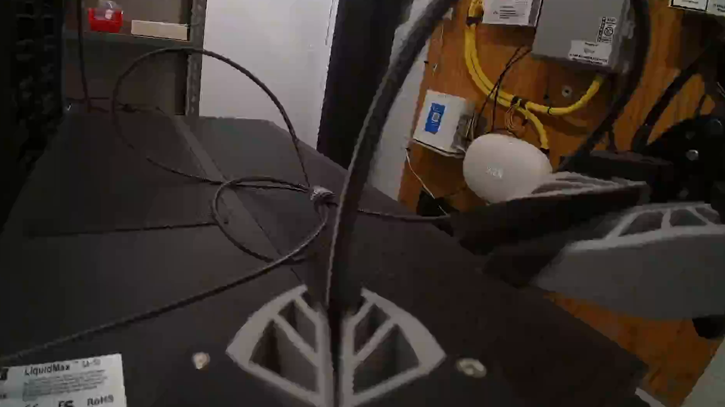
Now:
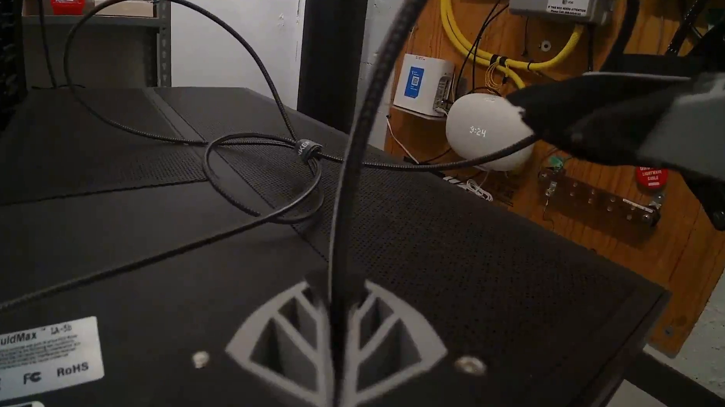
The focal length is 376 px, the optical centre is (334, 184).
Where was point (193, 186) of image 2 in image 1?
[212, 229]
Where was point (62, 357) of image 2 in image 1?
[92, 389]
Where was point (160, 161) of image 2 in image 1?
[184, 200]
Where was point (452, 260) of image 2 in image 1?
[441, 322]
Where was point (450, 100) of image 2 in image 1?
[470, 137]
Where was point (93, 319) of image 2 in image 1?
[118, 356]
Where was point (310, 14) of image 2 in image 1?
[338, 45]
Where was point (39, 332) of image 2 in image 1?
[72, 365]
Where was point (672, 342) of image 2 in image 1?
[675, 395]
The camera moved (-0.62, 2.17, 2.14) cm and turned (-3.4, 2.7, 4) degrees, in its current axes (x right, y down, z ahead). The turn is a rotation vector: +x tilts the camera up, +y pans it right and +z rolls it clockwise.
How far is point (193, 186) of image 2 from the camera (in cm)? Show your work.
In image 1: (212, 229)
Lens distortion: small
Corrected for the turn = (212, 229) rotated by (3.4, -2.7, -4) degrees = (196, 216)
Disparity in y = 216 − 186 = 30 px
Pixels from centre = 216 − 184 = 32 px
Depth = (focal length × move down − pixels from centre × move ahead) ÷ disparity = (376 × 2.17 − 32 × 2.14) ÷ 30 = (815.92 − 68.48) ÷ 30 = 747.44 ÷ 30 = 24.9 cm
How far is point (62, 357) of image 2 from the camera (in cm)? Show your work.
In image 1: (92, 389)
Lens distortion: too large to triangulate
Depth ≈ 10.7 cm
